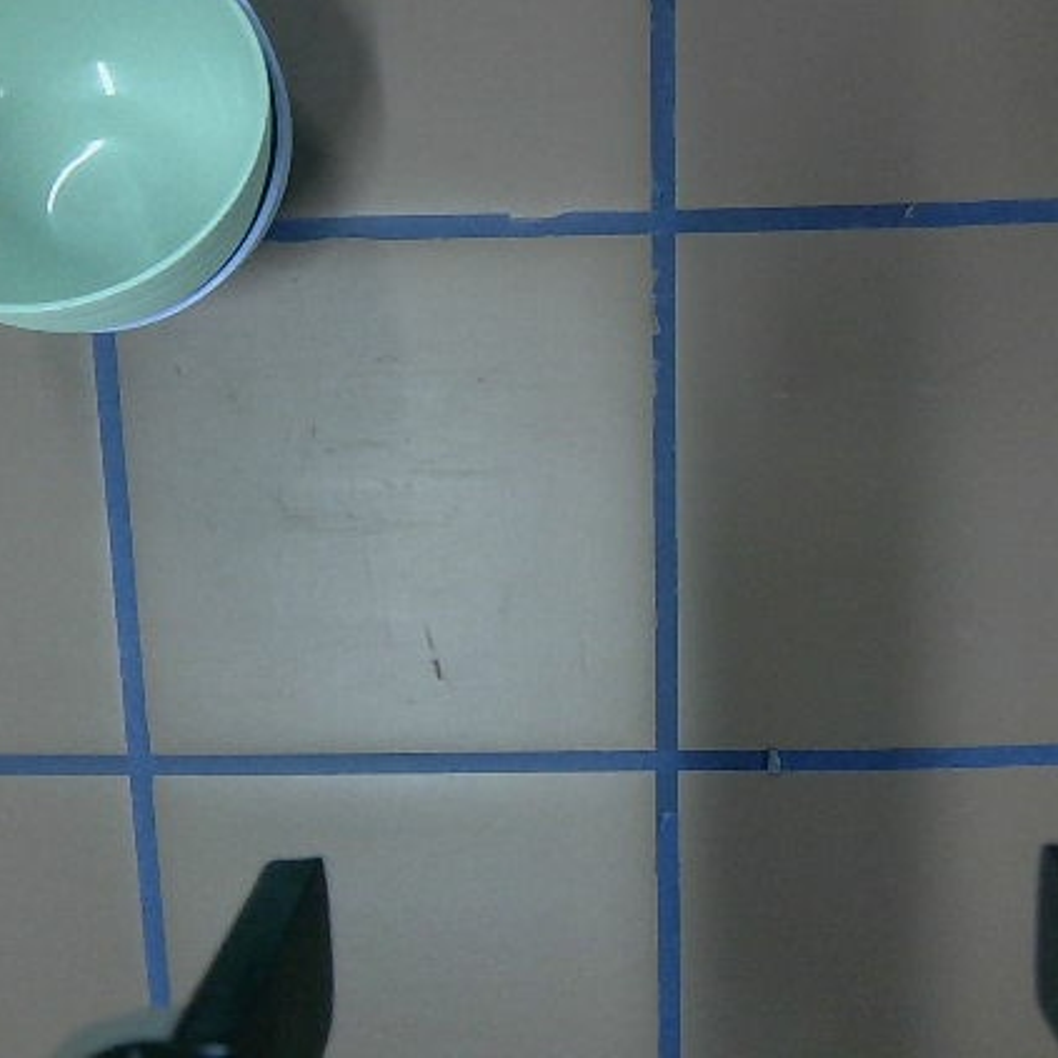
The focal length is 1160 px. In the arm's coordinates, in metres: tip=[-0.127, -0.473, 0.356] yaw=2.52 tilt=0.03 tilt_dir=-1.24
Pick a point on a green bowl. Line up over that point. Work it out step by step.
Green bowl: pixel (46, 106)
Where the gripper would land: (637, 516)
Offset right in the image ≈ -0.233 m
Offset up in the image ≈ 0.175 m
Image right, in the arm's axes = (cos(yaw), sin(yaw)) = (cos(2.52), sin(2.52)) = (-0.813, 0.582)
Image up, in the arm's axes = (-sin(yaw), cos(yaw)) = (-0.582, -0.813)
Move = offset right * image right + offset up * image up = -0.233 * (-0.813, 0.582) + 0.175 * (-0.582, -0.813) = (0.088, -0.278) m
Goal = tip + move = (-0.127, -0.473) + (0.088, -0.278) = (-0.039, -0.751) m
Length of the move = sqrt(0.088^2 + (-0.278)^2) = 0.292 m
Lined up to begin with (within 0.02 m)? 0.292 >= 0.02, so no
